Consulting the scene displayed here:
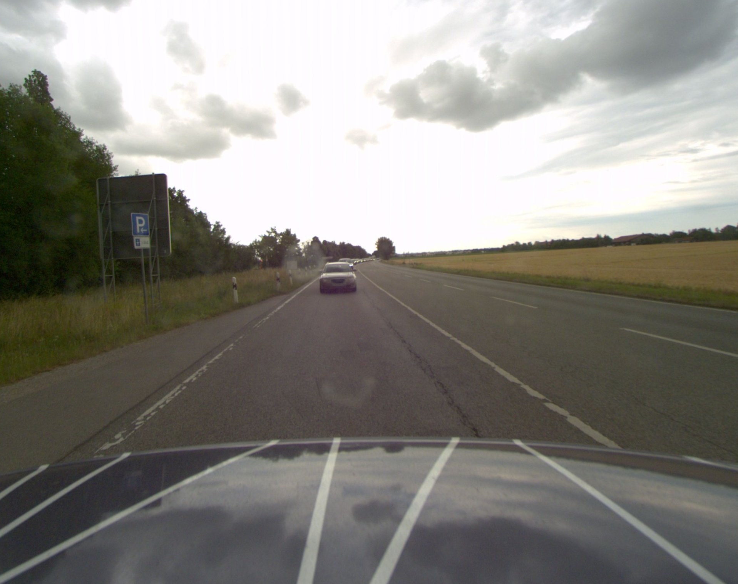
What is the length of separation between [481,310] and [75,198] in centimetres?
1812

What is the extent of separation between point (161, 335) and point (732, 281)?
74.2 ft

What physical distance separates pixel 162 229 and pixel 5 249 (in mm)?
7731

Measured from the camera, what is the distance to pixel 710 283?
53.7 ft

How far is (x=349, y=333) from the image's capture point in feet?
26.5

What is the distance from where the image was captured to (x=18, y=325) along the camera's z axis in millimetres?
8321

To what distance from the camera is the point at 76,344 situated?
7.47 metres

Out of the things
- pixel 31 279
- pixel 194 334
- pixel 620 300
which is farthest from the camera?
pixel 31 279

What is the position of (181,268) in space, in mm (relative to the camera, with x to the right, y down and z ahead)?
(-15894, -1959, 28189)

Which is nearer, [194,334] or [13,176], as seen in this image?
[194,334]

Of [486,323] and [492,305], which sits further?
[492,305]

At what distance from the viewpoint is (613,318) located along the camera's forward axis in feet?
31.0

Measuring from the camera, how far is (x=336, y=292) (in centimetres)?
1749

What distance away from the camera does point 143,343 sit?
7.78 metres

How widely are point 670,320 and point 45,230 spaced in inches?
906

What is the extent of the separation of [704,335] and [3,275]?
23052 millimetres

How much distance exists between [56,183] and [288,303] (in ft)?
37.4

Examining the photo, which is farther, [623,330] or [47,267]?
[47,267]

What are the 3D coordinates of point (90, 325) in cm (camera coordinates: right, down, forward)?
(-697, 84, 822)

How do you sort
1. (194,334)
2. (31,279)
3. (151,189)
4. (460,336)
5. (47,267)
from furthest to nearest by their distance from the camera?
1. (47,267)
2. (31,279)
3. (151,189)
4. (194,334)
5. (460,336)

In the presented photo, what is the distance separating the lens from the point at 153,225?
37.4 ft

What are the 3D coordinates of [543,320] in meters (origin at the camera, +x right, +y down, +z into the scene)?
(4.33, 0.67, 9.38)

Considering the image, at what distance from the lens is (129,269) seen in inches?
882
